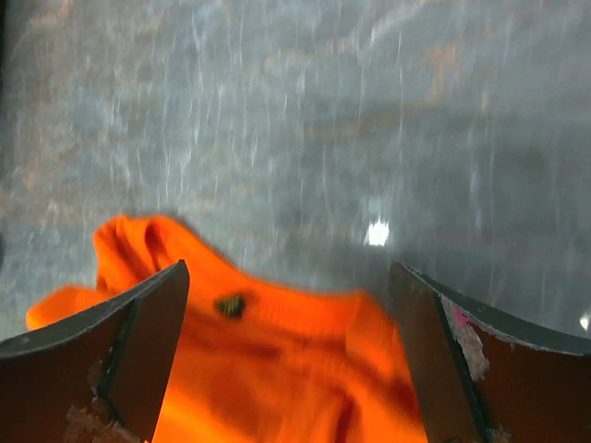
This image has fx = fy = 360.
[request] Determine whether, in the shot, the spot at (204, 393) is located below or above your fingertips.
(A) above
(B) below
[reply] B
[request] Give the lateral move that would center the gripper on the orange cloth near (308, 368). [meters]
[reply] Right by 0.008 metres.
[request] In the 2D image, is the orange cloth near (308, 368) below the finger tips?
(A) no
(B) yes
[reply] B
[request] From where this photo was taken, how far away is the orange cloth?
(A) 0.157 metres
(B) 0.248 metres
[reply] A
